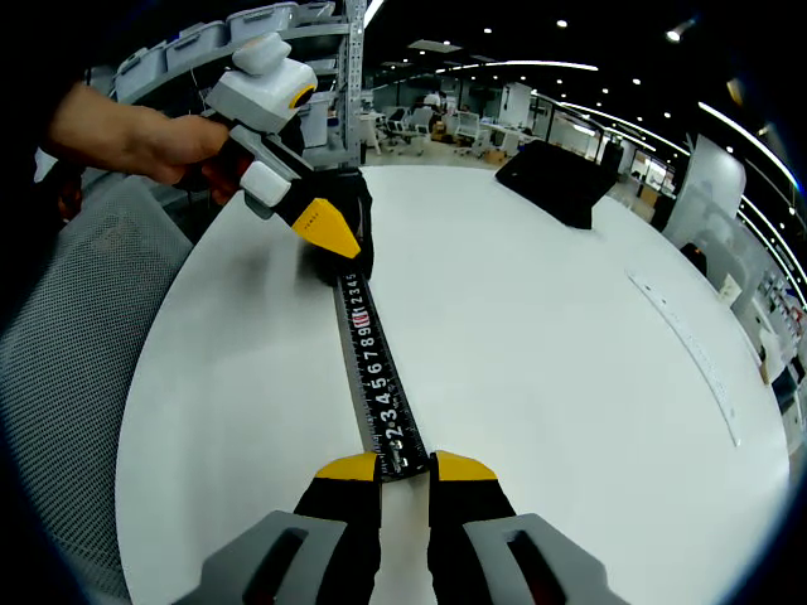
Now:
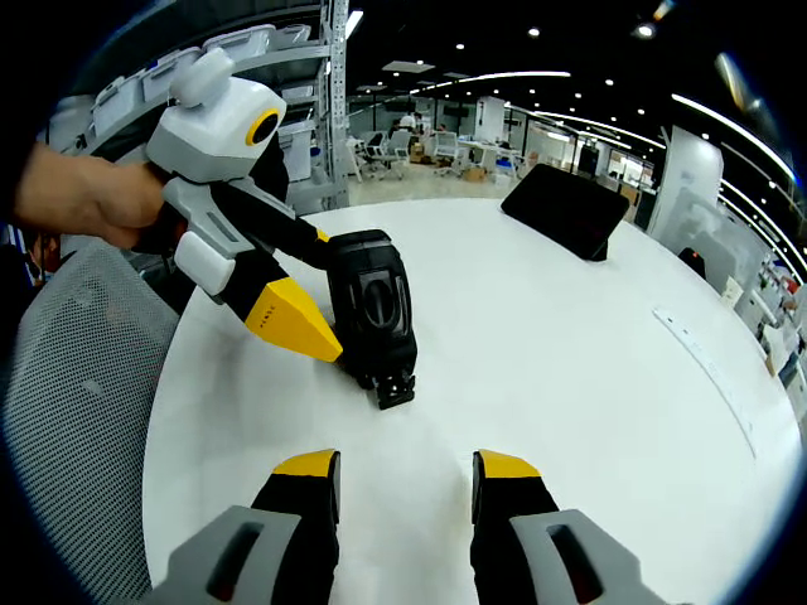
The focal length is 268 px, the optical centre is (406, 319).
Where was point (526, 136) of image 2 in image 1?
[551, 126]
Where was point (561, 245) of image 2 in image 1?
[547, 211]
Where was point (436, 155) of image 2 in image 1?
[457, 135]
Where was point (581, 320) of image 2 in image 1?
[547, 267]
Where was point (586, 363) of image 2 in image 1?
[542, 298]
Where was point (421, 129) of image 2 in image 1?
[445, 108]
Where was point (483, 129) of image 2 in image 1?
[507, 114]
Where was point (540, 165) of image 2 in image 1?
[537, 141]
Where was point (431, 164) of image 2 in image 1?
[452, 143]
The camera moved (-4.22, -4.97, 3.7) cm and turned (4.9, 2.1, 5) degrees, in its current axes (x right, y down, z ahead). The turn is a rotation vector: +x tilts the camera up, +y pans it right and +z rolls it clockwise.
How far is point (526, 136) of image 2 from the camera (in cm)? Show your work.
Same point in image 1: (551, 126)
Lens distortion: too large to triangulate
Depth by eye: about 421.3 cm
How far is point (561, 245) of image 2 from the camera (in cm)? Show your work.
Same point in image 1: (547, 211)
Lens distortion: too large to triangulate
Depth by eye: about 37.9 cm
